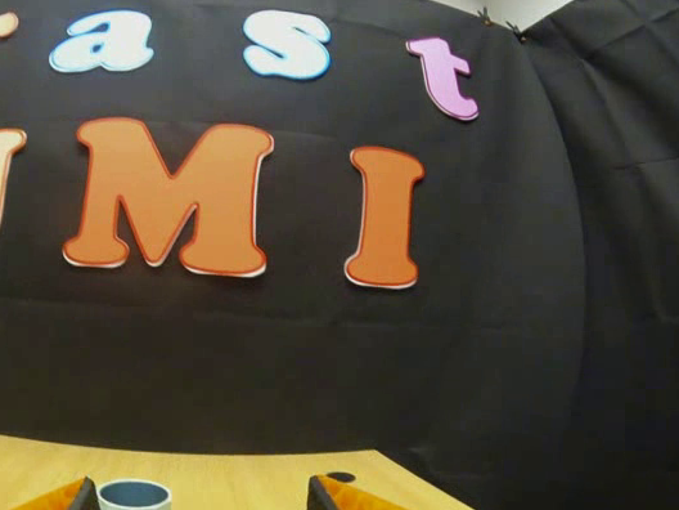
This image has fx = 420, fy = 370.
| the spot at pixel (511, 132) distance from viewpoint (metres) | 0.92 |
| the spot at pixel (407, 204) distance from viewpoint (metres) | 0.79 |
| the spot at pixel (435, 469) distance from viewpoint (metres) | 0.77 |
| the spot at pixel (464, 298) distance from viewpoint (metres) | 0.82 |
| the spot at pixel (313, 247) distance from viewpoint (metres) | 0.72 |
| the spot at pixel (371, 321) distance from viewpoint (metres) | 0.74 |
